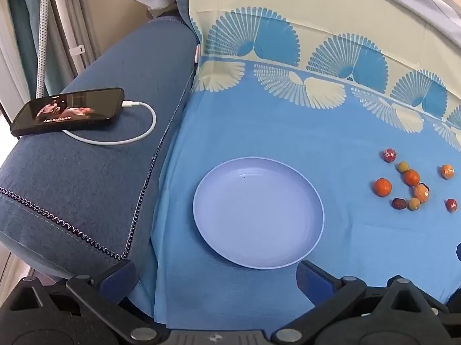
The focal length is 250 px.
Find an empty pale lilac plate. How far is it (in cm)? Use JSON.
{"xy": [258, 213], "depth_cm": 37.7}
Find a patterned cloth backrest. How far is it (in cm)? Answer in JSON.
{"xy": [325, 47], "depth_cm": 54.5}
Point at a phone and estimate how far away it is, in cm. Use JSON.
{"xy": [69, 110], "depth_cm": 25.9}
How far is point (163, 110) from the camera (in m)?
0.407
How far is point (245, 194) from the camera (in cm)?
39.7
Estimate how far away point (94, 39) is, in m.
0.752
